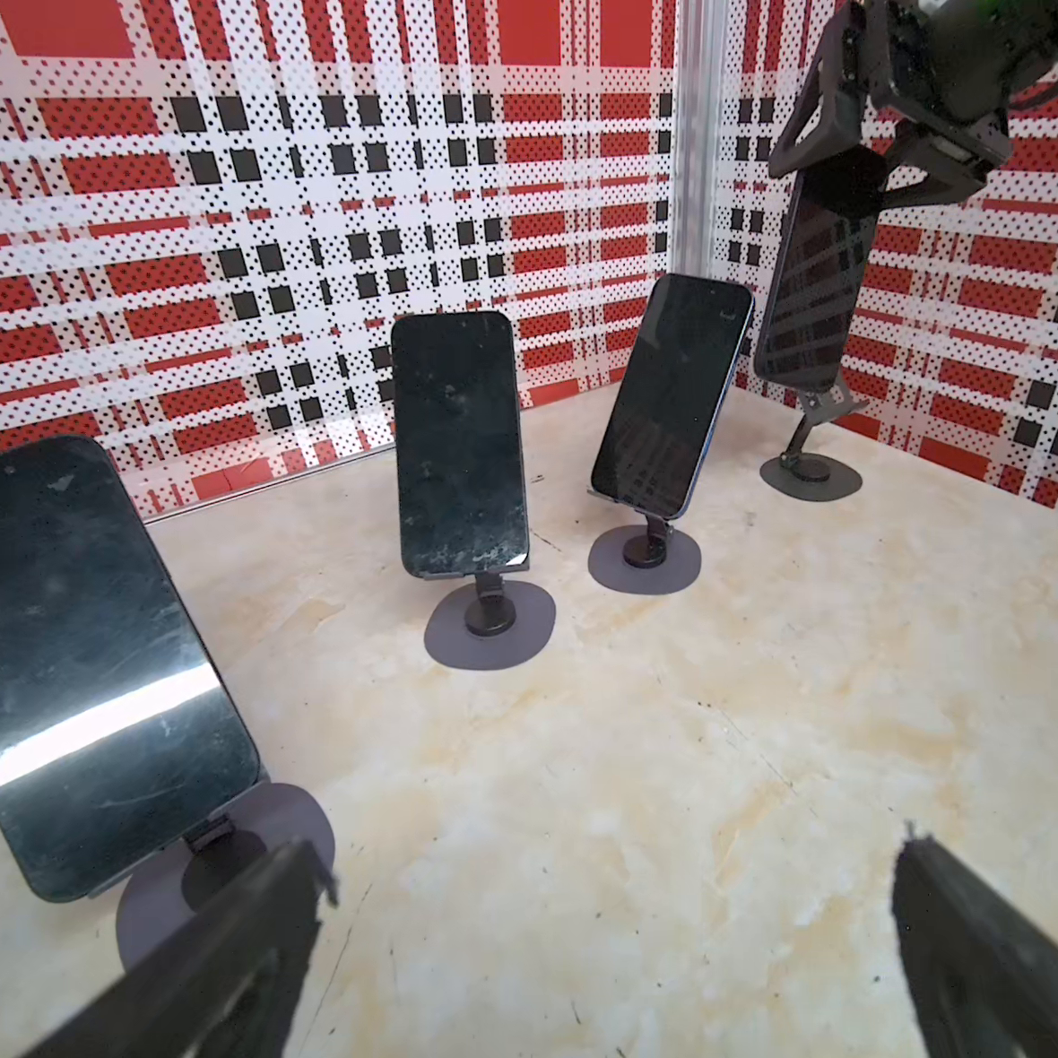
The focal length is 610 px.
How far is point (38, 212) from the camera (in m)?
0.439
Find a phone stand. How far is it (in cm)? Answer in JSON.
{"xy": [272, 816], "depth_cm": 28.8}
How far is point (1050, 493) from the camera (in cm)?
55.0
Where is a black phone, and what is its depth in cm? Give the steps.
Position in the image: (457, 383)
Edges: (452, 314), (466, 575)
Span in pixels = √((466 - 452)² + (575 - 314)²) = 261 px
Physical span ≈ 14.5 cm
Distance from the camera = focal length · physical span / span in pixels = 610 · 14.5 / 261 = 33.9 cm
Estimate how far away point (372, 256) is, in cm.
59.0
